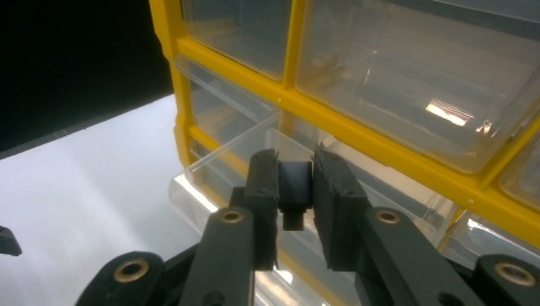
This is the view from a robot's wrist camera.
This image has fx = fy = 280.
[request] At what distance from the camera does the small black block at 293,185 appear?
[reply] 0.098 m
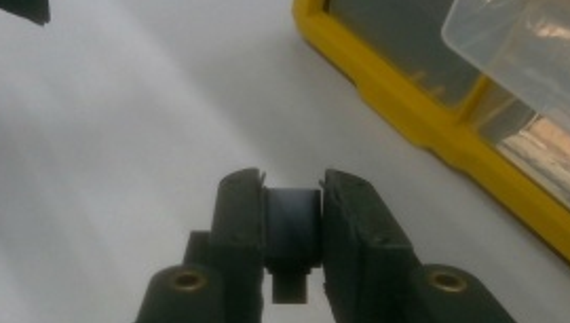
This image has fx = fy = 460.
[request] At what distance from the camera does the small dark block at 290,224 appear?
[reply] 0.092 m
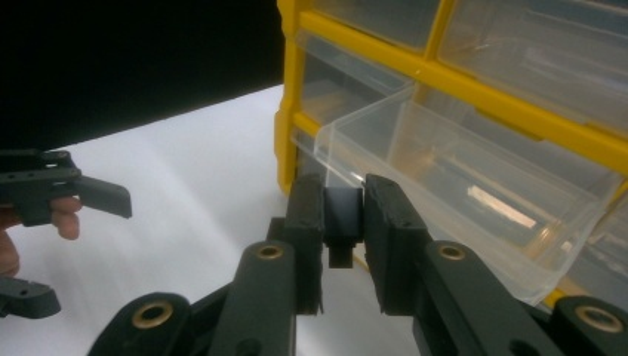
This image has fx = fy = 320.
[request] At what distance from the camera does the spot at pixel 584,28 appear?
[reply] 0.152 m
